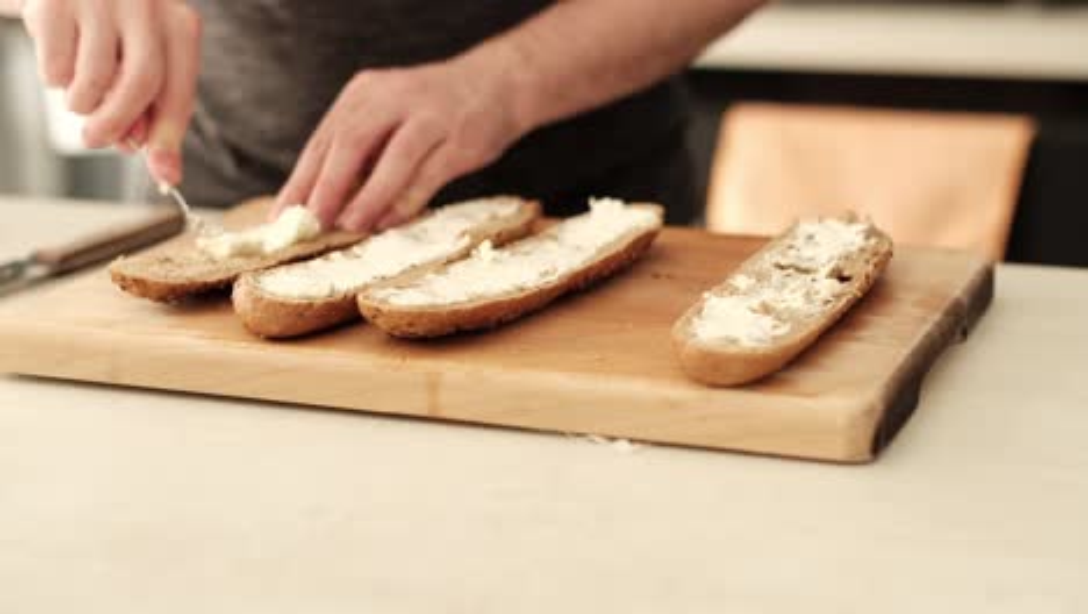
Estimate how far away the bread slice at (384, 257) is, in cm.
148.5
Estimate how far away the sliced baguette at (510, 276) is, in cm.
145.4
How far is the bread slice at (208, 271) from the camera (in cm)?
148.4
